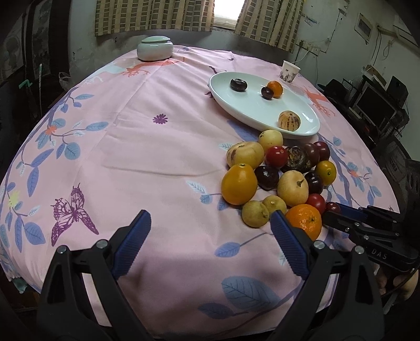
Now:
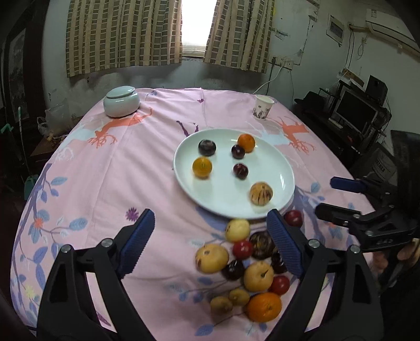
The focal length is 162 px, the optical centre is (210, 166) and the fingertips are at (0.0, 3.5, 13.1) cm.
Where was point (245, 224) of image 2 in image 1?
[279, 134]
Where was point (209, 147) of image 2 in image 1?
[241, 83]
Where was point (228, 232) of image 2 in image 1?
[262, 137]
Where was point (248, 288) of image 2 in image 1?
[284, 197]
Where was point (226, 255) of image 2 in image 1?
[262, 151]
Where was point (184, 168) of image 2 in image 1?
[217, 91]
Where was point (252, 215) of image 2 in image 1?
[284, 131]
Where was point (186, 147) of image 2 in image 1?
[220, 78]
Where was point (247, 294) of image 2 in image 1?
[284, 204]
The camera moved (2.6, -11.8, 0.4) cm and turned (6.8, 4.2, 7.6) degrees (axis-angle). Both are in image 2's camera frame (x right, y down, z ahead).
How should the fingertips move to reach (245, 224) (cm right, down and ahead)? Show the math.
Match in image 1: (279, 134)
Lens distortion: too large to triangulate
Depth ≈ 22.3 cm
Right of the camera ≈ 5.3 cm
Down from the camera ≈ 8.6 cm
Offset = (right, down, depth) - fingertips = (5.3, 8.6, 22.3) - (0.0, 3.5, 13.1) = (5.3, 5.1, 9.2) cm
If I closed now, would that point be between the fingertips? no
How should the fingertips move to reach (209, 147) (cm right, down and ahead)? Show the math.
Match in image 1: (241, 83)
Lens distortion: too large to triangulate
Depth ≈ 35.9 cm
Right of the camera ≈ 0.0 cm
Down from the camera ≈ -4.3 cm
Offset = (right, down, depth) - fingertips = (0.0, -4.3, 35.9) - (0.0, 3.5, 13.1) = (0.0, -7.8, 22.8) cm
If I closed now, would that point be between the fingertips? no
